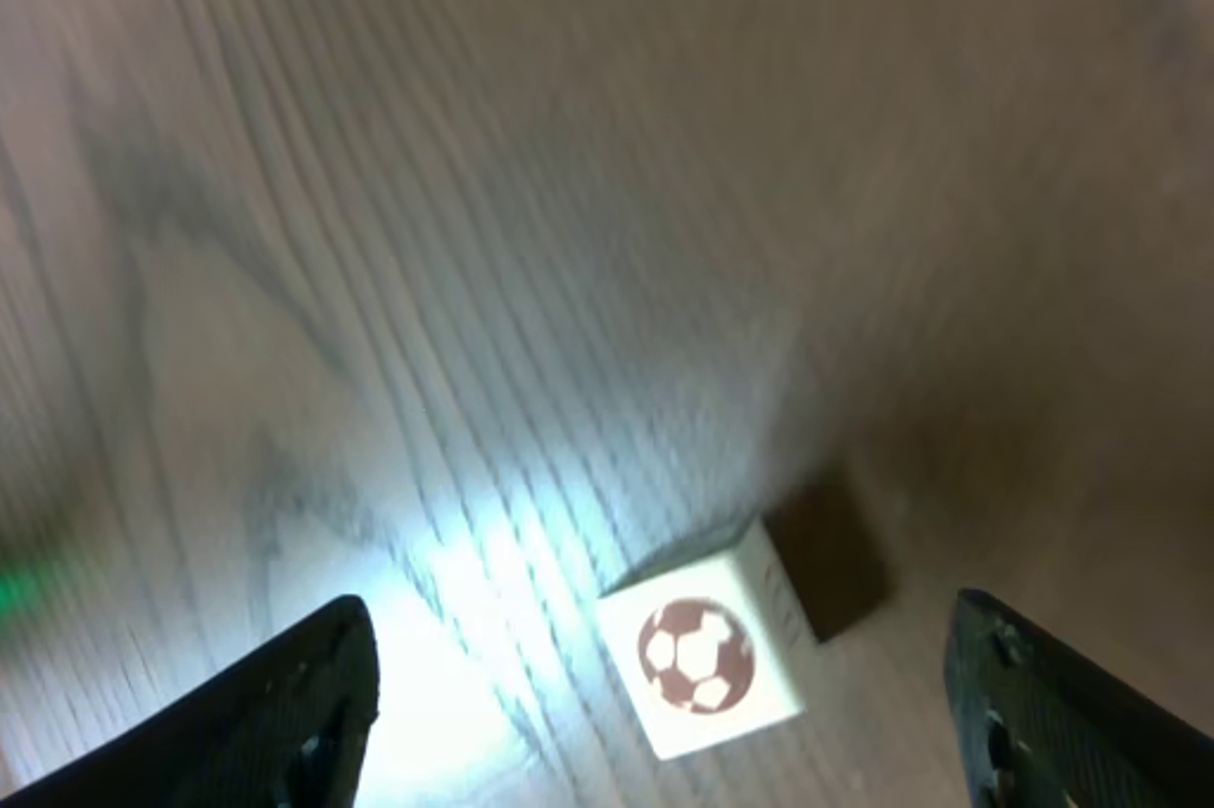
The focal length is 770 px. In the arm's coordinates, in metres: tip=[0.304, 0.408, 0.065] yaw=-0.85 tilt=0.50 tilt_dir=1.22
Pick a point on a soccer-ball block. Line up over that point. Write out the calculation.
Soccer-ball block: pixel (704, 626)
Where the gripper would land: (704, 581)
Error right in the picture ≈ 0.001 m
Error up in the picture ≈ -0.008 m
Picture right, in the arm's axes = (cos(yaw), sin(yaw)) = (cos(-0.85), sin(-0.85)) = (0.660, -0.751)
Picture up, in the arm's axes = (-sin(yaw), cos(yaw)) = (0.751, 0.660)
Move = error right · picture right + error up · picture up = 0.001 · (0.660, -0.751) + (-0.008) · (0.751, 0.660) = (-0.005, -0.006) m
Target = tip + move = (0.304, 0.408) + (-0.005, -0.006) = (0.299, 0.402) m
Distance to move = √((-0.005)² + (-0.006)²) = 0.008 m
Already lined up (within 0.02 m)? 0.008 < 0.02, so yes
